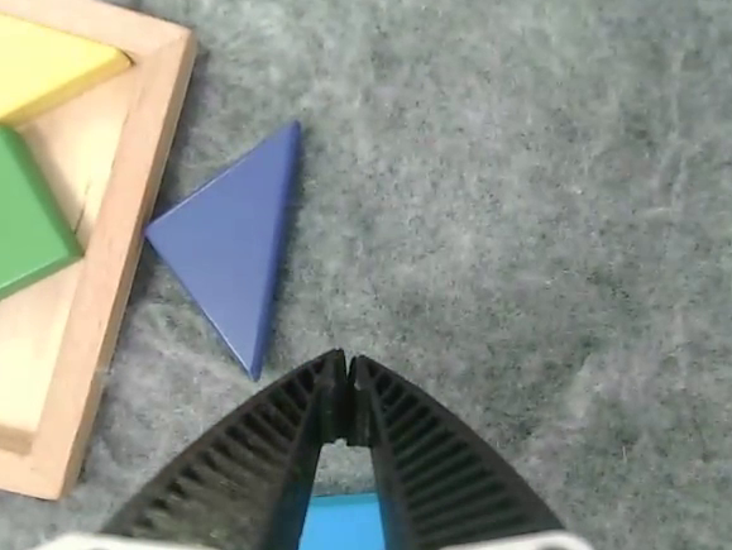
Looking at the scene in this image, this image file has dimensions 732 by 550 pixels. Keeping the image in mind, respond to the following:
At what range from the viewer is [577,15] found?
0.530ft

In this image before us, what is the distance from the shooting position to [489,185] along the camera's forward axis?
16.0 cm

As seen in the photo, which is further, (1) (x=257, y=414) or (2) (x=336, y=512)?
(2) (x=336, y=512)

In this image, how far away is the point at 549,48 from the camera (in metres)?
0.16

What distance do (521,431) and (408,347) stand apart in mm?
39

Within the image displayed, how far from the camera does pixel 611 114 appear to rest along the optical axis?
16.2 cm

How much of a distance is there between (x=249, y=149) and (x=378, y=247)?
44 mm

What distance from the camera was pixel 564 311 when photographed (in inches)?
6.35

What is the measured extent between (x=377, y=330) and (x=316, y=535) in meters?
0.06

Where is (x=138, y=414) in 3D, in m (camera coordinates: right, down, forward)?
(-0.061, 0.037, 0.155)

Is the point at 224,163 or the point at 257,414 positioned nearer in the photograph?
the point at 257,414

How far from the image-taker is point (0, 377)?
0.15m

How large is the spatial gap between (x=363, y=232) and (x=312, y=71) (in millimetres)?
46

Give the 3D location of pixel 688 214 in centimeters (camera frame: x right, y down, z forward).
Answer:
(9.1, -1.7, 16.3)

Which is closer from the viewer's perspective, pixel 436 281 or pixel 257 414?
pixel 257 414

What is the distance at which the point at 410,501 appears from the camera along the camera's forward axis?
3.43 inches

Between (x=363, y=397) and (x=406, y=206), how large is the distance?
0.202 ft

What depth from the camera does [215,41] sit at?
15.5cm

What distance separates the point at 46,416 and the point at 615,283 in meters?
0.15

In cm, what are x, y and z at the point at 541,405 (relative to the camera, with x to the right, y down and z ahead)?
(4.9, 3.6, 16.0)

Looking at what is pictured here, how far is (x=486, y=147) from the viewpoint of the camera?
0.16 metres
